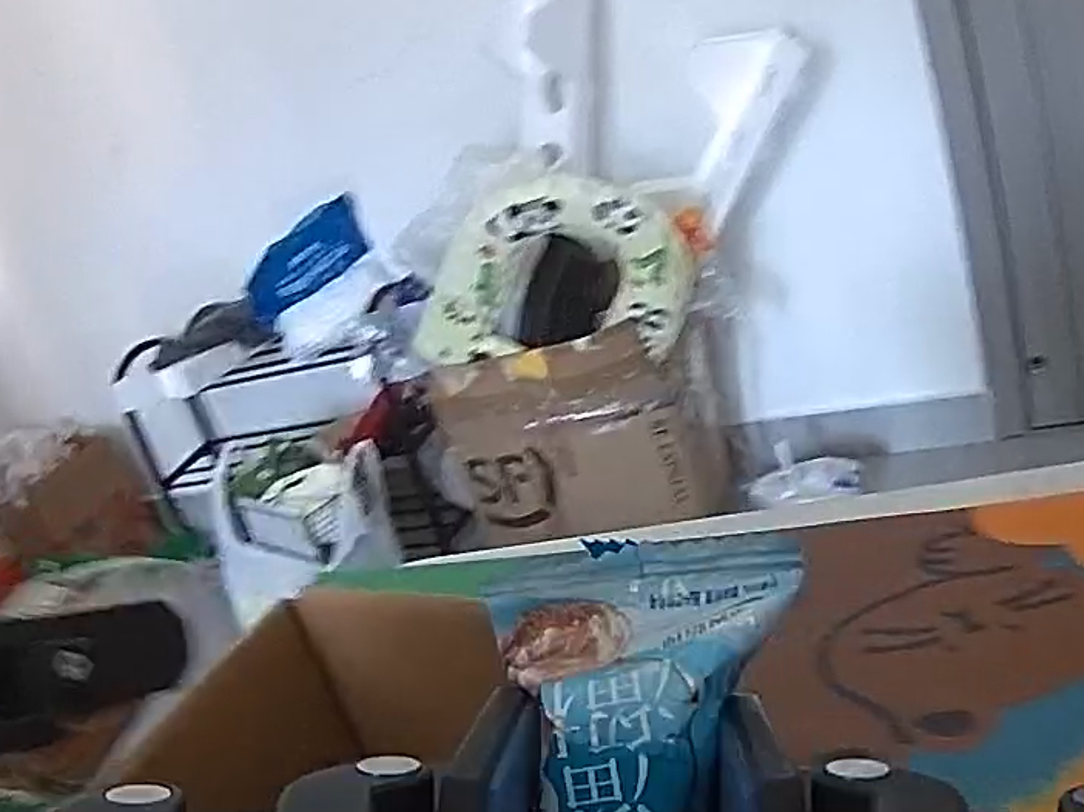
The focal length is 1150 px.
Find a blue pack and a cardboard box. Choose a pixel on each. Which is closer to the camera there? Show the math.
Blue pack: pixel (628, 640), depth ~ 13.7 cm
Cardboard box: pixel (585, 438), depth ~ 178.1 cm
Compare the depths: 13.7 < 178.1
Closer to the camera: blue pack
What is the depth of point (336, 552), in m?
1.801
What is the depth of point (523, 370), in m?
1.723
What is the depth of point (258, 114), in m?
2.003
